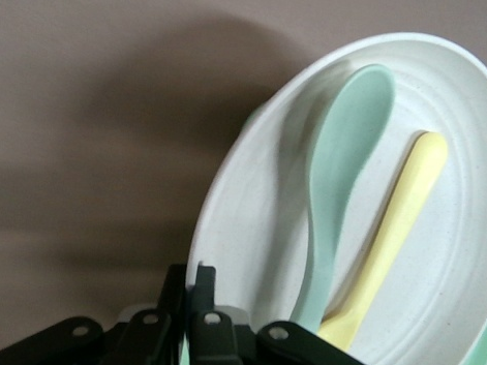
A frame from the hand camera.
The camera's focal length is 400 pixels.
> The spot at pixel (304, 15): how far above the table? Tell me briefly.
It's 0.0 centimeters up.
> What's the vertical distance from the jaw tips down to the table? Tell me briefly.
I'd estimate 7.6 centimeters.
